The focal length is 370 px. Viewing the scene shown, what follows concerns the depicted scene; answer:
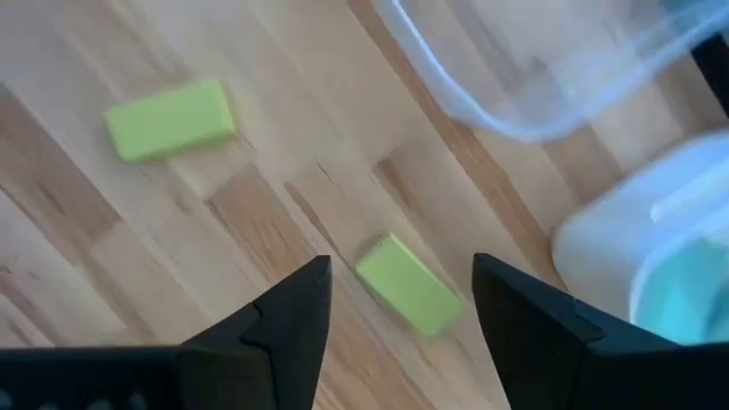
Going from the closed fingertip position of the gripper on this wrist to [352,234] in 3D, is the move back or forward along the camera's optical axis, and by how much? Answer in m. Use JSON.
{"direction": "forward", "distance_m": 0.114}

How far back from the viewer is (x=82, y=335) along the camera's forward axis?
22.8 cm

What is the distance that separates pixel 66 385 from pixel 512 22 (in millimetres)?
238

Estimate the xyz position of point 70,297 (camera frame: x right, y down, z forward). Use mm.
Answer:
(-186, 57, 225)

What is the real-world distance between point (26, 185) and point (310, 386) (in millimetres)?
236

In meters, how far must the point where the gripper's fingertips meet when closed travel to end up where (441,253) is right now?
0.12

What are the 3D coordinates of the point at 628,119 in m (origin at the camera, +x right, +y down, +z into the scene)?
(0.152, -0.051, 0.216)

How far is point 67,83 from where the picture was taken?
0.678 feet

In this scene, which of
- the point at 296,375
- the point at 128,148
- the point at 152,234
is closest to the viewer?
the point at 296,375

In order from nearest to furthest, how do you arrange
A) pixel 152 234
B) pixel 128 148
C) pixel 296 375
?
pixel 296 375
pixel 128 148
pixel 152 234

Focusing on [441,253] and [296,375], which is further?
[441,253]

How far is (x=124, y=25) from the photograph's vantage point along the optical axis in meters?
0.20

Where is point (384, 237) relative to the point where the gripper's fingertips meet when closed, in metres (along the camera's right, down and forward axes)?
(-0.003, 0.001, 0.115)

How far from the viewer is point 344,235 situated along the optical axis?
223 mm

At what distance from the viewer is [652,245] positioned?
15.2 centimetres

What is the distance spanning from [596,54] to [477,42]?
0.228ft

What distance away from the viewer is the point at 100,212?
0.22m

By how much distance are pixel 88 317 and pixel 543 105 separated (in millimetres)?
305

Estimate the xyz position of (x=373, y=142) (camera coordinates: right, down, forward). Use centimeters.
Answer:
(0.1, -3.6, 21.6)

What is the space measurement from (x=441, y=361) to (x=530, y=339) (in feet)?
0.59

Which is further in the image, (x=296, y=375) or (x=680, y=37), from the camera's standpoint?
(x=680, y=37)

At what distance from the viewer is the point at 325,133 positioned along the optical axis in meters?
0.21

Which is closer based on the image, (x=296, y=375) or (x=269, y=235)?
(x=296, y=375)

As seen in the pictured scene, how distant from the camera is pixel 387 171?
0.22 m

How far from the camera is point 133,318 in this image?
0.746ft

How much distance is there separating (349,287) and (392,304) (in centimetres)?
3.0

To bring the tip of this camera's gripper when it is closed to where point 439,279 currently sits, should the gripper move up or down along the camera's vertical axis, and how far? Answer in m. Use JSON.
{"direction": "down", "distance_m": 0.024}
